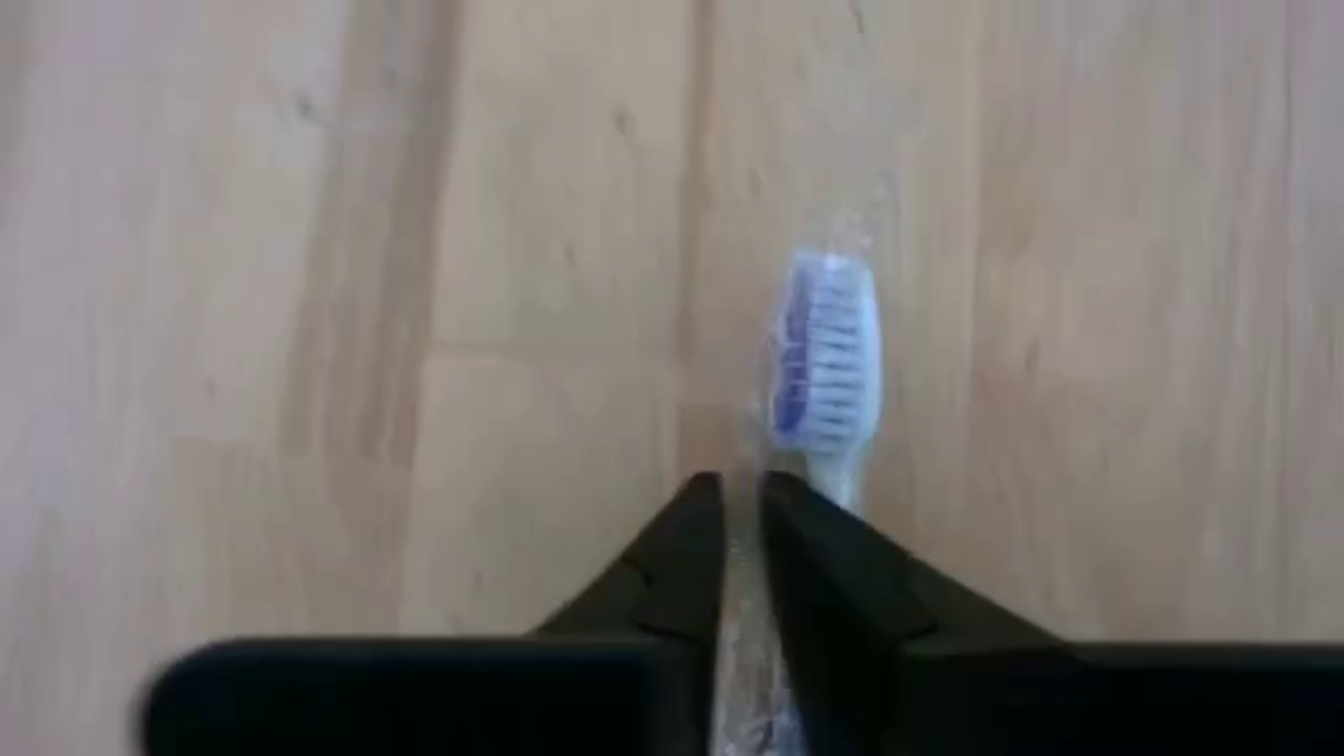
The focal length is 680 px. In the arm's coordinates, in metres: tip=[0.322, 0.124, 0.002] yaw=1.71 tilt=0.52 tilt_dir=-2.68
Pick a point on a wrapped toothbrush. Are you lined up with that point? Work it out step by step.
Wrapped toothbrush: at (815, 400)
Going straight down, the gripper lands at: (743, 497)
Offset right in the picture ≈ 0.012 m
Offset up in the picture ≈ 0.014 m
Picture right, in the arm's axes = (cos(yaw), sin(yaw)) = (cos(1.71), sin(1.71)) = (-0.139, 0.990)
Picture up, in the arm's axes = (-sin(yaw), cos(yaw)) = (-0.990, -0.139)
Move = offset right · picture right + offset up · picture up = 0.012 · (-0.139, 0.990) + 0.014 · (-0.990, -0.139) = (-0.016, 0.010) m
New position = tip + move = (0.322, 0.124) + (-0.016, 0.010) = (0.306, 0.134) m
Length of the move = √((-0.016)² + 0.010²) = 0.019 m
Lined up (within 0.02 m)? 0.019 < 0.02, so yes
